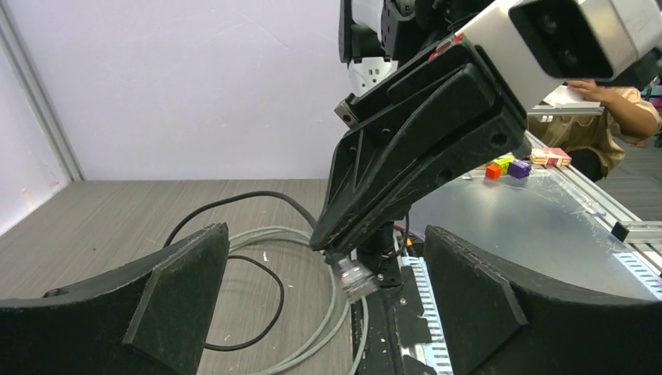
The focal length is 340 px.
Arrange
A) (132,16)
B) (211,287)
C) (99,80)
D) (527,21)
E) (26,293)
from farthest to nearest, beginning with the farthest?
(99,80) > (132,16) > (26,293) > (527,21) > (211,287)

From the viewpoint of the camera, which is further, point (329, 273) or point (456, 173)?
point (329, 273)

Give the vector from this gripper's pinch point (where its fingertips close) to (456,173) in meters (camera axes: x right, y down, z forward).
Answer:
(0.069, -0.027, 0.028)

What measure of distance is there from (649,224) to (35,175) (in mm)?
1309

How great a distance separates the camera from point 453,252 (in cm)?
11.3

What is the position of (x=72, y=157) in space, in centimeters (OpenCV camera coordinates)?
(-66.7, -8.3, 86.2)

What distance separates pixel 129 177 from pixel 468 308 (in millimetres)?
983

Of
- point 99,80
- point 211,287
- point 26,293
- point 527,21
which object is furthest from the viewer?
point 99,80

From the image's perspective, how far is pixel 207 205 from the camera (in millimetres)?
755

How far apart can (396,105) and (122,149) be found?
87.9 cm

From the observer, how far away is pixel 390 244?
60.5 cm

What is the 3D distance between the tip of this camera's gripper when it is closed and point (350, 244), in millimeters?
36

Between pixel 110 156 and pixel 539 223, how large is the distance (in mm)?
1020

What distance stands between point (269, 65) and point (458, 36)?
648mm

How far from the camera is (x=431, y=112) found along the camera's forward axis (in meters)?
0.163

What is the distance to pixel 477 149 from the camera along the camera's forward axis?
0.169 meters

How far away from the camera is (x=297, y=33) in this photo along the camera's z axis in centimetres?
70.9

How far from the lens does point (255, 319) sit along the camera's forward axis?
1.633 ft

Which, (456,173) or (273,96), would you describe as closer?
(456,173)

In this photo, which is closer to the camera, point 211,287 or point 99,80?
point 211,287

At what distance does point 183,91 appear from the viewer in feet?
2.547

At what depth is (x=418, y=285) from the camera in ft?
1.780

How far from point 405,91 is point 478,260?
11.1 centimetres

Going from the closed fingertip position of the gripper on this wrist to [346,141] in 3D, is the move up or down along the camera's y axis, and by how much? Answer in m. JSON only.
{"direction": "up", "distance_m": 0.048}

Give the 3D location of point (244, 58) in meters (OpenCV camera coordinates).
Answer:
(-0.188, -0.288, 0.737)

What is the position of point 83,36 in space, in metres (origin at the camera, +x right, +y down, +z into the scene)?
(-0.534, -0.331, 0.719)

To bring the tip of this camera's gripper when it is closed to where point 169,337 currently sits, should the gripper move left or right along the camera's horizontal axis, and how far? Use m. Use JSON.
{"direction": "left", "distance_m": 0.043}
